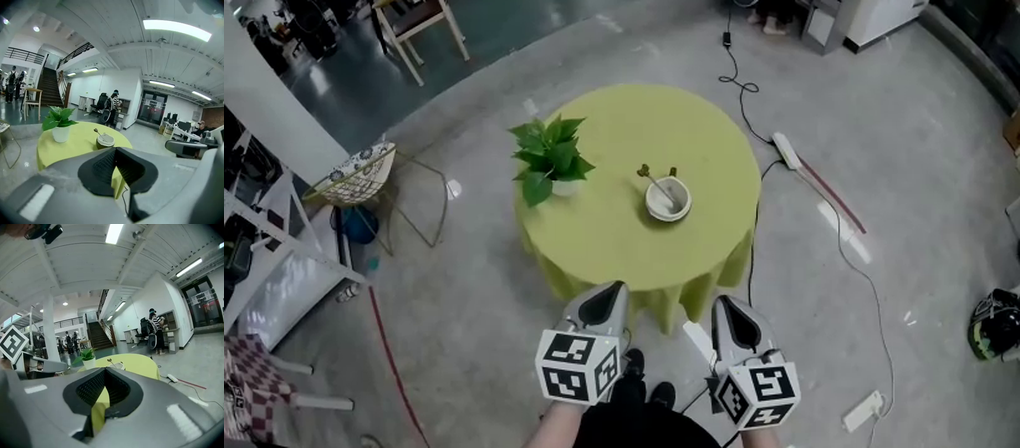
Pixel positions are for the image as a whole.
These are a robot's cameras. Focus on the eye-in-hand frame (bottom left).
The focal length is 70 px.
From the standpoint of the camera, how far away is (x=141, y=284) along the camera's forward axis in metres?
2.404

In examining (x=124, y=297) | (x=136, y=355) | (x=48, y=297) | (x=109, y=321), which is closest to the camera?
(x=136, y=355)

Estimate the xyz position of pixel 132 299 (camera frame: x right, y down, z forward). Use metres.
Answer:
(1.156, -2.052, 3.412)

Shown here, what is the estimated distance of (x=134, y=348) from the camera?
261.8cm

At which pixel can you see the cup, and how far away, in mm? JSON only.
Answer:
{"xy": [119, 365], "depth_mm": 403}

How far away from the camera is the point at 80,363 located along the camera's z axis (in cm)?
192.1

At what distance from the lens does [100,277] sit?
1749mm

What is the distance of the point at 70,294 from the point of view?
526.6cm

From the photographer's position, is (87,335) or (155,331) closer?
(155,331)

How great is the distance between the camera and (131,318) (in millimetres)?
3857

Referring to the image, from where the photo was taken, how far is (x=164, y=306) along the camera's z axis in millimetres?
1935

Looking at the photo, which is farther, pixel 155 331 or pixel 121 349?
pixel 121 349

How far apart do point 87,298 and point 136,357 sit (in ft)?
26.461

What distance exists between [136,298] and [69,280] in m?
3.063

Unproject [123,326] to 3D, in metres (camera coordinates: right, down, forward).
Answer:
(0.850, -0.677, 4.969)

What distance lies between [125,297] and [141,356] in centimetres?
383.1

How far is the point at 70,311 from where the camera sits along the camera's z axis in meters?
6.238

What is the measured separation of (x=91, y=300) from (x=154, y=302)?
6694 millimetres
